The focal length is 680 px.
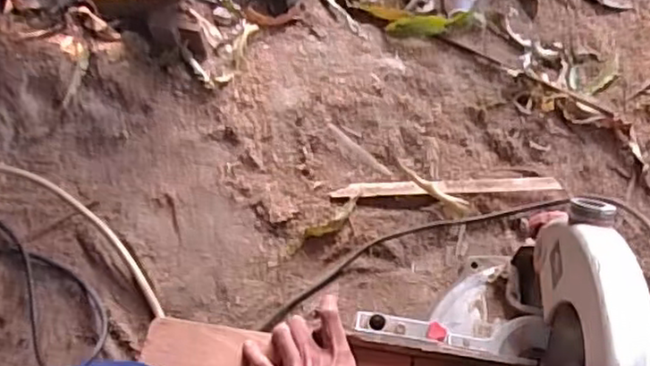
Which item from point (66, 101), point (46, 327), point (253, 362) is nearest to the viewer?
point (253, 362)

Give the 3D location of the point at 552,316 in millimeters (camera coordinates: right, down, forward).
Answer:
(201, 118, 585)

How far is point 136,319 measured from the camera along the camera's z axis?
730 mm

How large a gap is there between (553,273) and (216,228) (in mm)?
365

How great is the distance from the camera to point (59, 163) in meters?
0.820

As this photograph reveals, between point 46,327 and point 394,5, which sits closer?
point 46,327

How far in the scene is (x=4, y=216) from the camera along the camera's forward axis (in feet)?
2.599

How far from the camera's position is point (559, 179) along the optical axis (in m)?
0.791

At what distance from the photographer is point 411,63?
85.7cm

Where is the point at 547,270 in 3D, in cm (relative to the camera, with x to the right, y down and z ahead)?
(20.3, 8.0, 60.5)

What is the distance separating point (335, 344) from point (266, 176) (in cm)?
23.6

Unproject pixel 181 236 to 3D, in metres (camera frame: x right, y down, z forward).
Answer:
(-0.156, 0.059, 0.760)

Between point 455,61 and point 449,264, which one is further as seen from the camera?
point 455,61

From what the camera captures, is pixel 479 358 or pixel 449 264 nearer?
pixel 479 358

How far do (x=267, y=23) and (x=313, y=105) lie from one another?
0.484ft

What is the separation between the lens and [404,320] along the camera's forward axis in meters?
0.669

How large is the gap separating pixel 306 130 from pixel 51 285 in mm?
324

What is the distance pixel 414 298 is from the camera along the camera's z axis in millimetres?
736

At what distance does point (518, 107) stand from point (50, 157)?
1.851ft

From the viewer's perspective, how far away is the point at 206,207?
30.41 inches

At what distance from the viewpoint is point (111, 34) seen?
882 millimetres

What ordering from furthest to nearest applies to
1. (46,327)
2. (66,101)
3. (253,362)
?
(66,101) > (46,327) > (253,362)

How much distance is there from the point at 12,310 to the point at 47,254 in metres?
0.066
